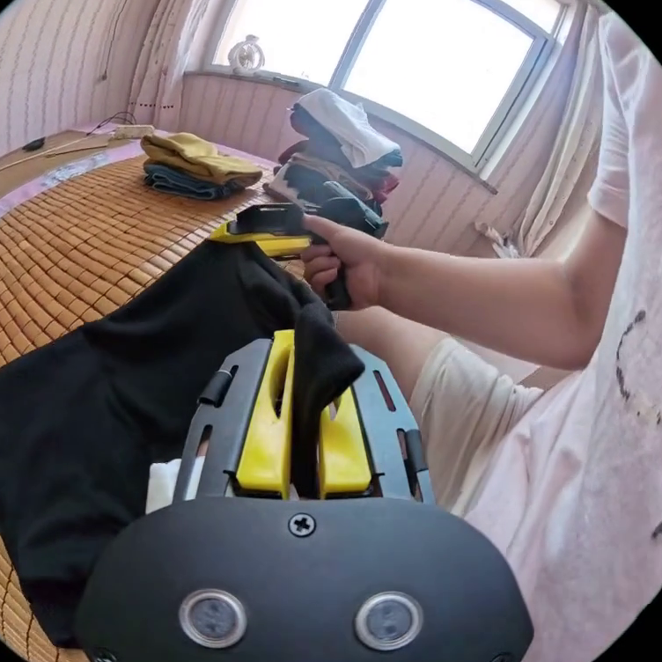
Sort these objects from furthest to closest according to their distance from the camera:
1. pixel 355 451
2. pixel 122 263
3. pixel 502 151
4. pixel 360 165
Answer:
pixel 502 151, pixel 360 165, pixel 122 263, pixel 355 451

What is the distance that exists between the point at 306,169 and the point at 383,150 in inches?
7.92

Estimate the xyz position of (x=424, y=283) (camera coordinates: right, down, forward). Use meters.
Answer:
(0.089, -0.045, 0.225)

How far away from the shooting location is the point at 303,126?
52.4 cm

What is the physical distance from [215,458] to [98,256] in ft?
1.56

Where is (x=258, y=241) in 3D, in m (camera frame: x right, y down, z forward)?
(-0.075, -0.093, 0.242)

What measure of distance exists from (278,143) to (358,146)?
3.818 ft

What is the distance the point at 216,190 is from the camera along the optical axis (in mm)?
527

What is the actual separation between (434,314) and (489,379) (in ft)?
0.39

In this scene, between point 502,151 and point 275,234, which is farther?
point 502,151

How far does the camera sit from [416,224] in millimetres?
1468

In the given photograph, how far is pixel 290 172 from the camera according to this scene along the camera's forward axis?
0.57 metres

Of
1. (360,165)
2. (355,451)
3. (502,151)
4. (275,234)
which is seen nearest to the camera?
(355,451)

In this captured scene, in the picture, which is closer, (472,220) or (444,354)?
(444,354)

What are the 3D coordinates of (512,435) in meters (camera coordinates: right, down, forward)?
(0.174, 0.098, 0.188)

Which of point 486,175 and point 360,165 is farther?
point 486,175

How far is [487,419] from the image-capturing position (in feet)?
0.72

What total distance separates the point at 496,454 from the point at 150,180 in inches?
34.18

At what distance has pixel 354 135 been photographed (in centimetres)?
48.2

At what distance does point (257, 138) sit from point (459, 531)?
1847mm

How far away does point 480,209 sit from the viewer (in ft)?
4.28

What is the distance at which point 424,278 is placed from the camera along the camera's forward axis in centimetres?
22.4

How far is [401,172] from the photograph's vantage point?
129.8cm
